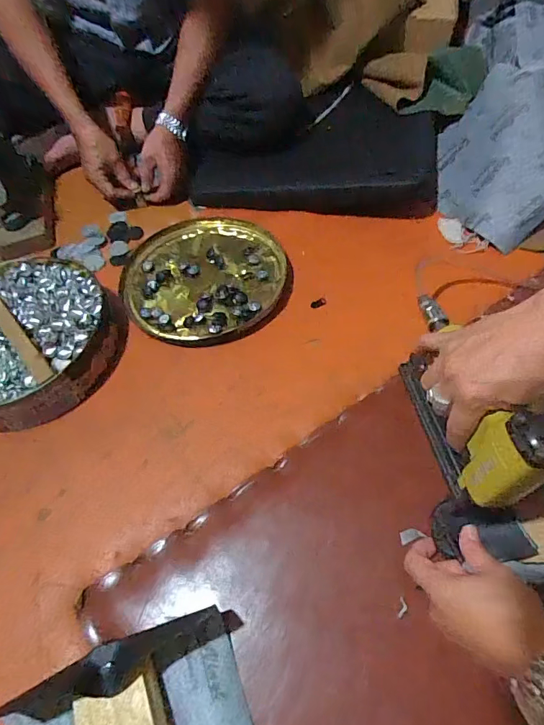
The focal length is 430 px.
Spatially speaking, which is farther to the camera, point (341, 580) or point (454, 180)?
point (454, 180)

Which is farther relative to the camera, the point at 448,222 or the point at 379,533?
the point at 448,222

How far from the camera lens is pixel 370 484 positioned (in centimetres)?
49.7

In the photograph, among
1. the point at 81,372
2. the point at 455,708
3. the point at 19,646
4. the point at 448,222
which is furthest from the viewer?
the point at 448,222

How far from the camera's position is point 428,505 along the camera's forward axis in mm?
474

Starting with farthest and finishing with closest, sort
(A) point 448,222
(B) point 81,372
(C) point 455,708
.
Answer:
(A) point 448,222 → (B) point 81,372 → (C) point 455,708

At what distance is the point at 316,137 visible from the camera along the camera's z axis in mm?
803

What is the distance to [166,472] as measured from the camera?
51.3cm

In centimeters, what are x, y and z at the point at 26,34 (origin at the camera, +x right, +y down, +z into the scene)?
(-39.1, -52.4, 67.9)

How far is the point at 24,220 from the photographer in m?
0.74

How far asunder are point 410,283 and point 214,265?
0.31 metres

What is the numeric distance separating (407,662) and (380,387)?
0.30 m

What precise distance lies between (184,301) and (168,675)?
0.47m

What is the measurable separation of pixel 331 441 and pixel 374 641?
0.689ft

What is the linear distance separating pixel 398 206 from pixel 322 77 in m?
0.30

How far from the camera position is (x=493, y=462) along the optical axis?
0.36m

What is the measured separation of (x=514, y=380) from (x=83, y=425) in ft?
1.60

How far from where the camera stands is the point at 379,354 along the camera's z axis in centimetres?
59.6

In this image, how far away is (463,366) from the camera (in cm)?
37.5

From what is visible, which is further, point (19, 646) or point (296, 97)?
point (296, 97)

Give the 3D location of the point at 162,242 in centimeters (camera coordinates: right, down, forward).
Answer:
(-18.4, -20.3, 71.6)

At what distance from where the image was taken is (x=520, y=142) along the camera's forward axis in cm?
66.7

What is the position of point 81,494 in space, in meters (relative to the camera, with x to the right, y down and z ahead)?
(-0.223, 0.155, 0.499)
